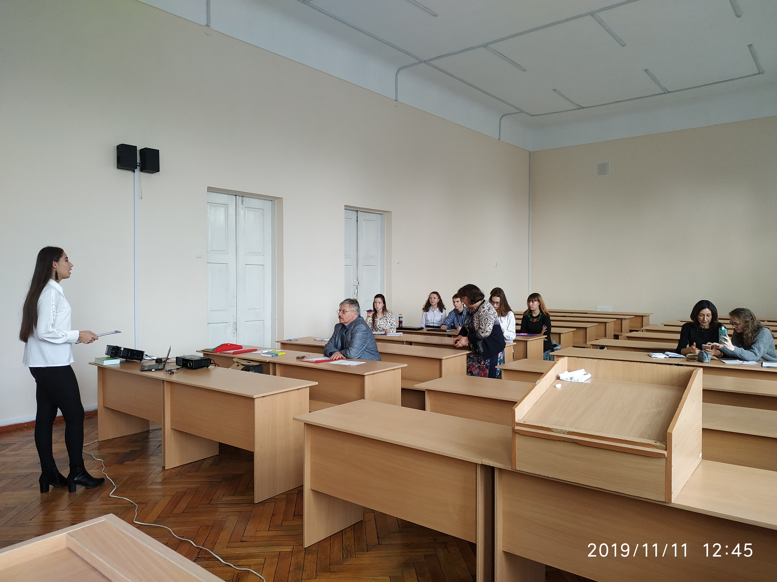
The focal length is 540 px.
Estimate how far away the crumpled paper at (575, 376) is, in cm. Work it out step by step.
Opposite edges: (558, 375), (591, 375)
Real size ≈ 15.2 cm
Apparent size = 591 - 558 = 33 px
Depth = focal length * real size / apparent size = 540 * 15.2 / 33 = 248.7 cm
